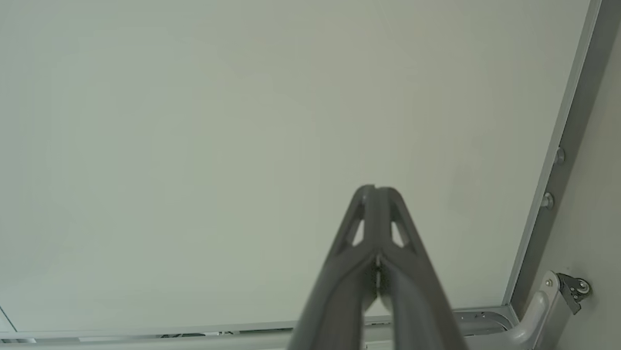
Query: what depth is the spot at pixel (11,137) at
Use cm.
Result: The spot at pixel (11,137) sits about 68.7 centimeters away.
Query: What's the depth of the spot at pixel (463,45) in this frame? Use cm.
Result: Roughly 58.0 centimeters from the viewpoint.
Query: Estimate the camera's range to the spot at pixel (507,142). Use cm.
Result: Around 66.2 centimeters.
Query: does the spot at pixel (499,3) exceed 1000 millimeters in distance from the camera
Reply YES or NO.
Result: NO
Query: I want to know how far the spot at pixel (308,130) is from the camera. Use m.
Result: Roughly 0.670 meters.
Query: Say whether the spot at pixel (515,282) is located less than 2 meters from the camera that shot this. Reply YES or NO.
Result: YES
